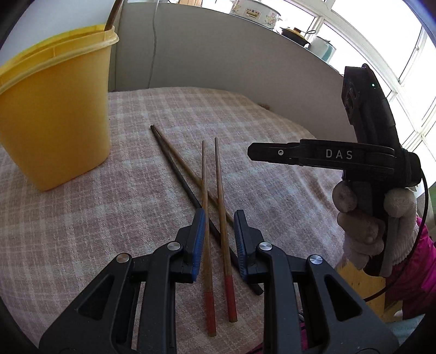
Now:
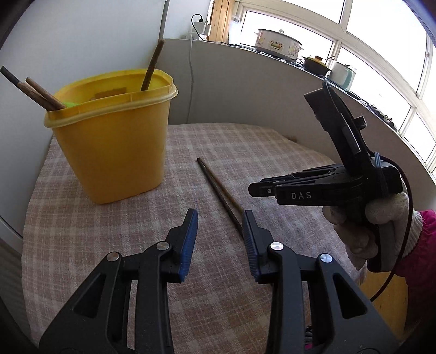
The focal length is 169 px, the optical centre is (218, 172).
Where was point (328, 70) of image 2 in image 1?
[307, 43]
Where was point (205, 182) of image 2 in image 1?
[159, 154]
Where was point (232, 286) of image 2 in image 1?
[196, 284]
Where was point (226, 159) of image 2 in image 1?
[185, 126]
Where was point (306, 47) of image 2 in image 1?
[285, 18]
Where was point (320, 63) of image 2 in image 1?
[298, 35]
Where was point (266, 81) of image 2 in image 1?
[238, 43]
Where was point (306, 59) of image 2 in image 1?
[283, 30]
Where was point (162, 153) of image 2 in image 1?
[103, 121]
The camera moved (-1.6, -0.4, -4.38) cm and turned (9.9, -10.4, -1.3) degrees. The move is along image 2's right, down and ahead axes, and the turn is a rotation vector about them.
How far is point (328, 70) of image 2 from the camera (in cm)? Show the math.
Match in image 1: (307, 43)
Lens distortion: too large to triangulate
Depth ≈ 68.4 cm
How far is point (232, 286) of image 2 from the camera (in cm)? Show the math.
Match in image 1: (196, 284)
Lens distortion: too large to triangulate
Depth ≈ 15.2 cm
